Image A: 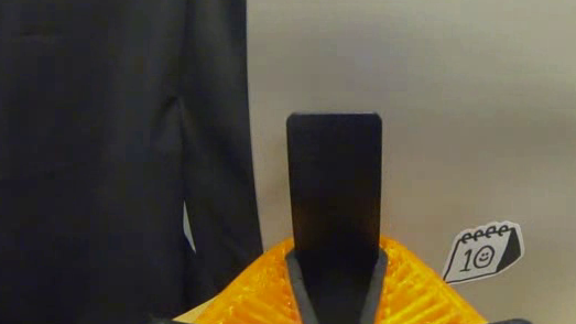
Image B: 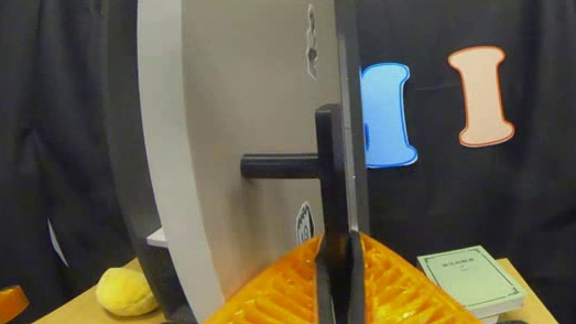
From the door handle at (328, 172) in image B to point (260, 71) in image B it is 56 millimetres.
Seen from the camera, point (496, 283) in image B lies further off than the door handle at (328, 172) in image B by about 480 millimetres.
